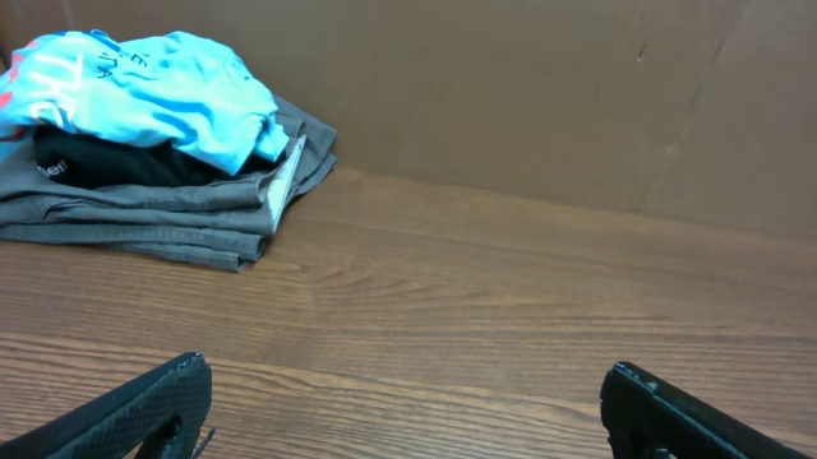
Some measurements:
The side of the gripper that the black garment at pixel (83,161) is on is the left.
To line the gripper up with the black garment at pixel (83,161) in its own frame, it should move 27.3 cm to the left and 2.7 cm down.
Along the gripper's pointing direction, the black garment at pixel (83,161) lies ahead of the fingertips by 26.3 cm.
